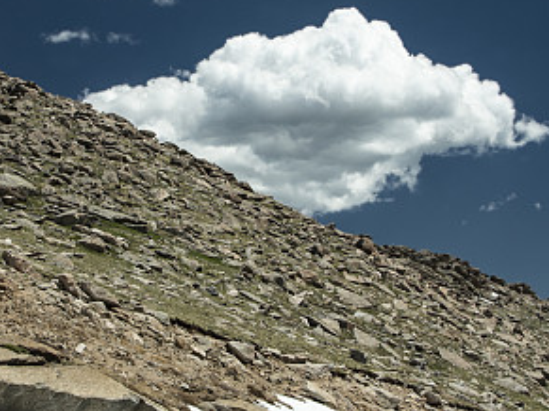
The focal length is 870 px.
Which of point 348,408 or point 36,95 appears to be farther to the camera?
point 36,95

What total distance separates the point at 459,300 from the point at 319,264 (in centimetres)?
1558

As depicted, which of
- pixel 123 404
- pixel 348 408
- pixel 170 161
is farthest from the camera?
pixel 170 161

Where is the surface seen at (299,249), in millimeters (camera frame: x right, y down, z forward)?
(1485, 2816, 56151)

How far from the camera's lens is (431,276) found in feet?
226

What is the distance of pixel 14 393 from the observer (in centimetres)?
2160

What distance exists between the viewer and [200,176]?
62409mm

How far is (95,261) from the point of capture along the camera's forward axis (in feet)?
124

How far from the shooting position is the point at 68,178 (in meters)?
47.5

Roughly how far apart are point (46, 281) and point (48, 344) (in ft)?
20.4

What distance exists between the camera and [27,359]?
23321 millimetres

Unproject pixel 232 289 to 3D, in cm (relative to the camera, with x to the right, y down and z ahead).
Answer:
(-211, 413, 4313)

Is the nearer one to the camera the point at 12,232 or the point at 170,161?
the point at 12,232

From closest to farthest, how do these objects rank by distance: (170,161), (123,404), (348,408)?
1. (123,404)
2. (348,408)
3. (170,161)

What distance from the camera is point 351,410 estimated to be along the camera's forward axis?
33992 mm

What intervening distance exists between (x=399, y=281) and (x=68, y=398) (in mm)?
40354

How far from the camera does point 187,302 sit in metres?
38.2

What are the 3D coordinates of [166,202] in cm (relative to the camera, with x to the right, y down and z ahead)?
(-653, -18, 5207)

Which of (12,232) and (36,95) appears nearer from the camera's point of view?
(12,232)

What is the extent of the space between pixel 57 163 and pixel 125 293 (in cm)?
1625

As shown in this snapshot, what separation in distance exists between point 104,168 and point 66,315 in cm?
2356

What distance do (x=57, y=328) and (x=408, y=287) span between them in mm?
35721

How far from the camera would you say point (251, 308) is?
138 ft
